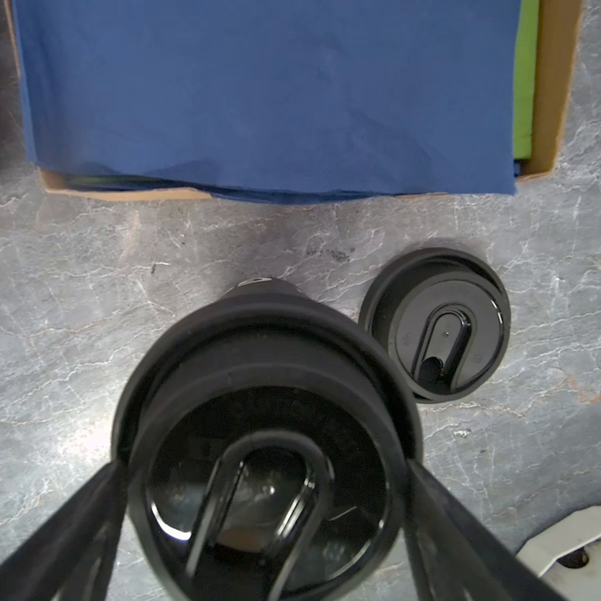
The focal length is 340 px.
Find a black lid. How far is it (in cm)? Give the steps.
Position in the image: (434, 311)
Opposite edges: (398, 258), (487, 378)
Apparent size = sqrt((487 - 398)**2 + (378 - 258)**2) = 149 px
Real size ~ 8.3 cm
Depth = focal length * real size / apparent size = 340 * 8.3 / 149 = 18.9 cm
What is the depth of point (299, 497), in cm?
8.5
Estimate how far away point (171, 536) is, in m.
0.087
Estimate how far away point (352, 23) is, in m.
0.136
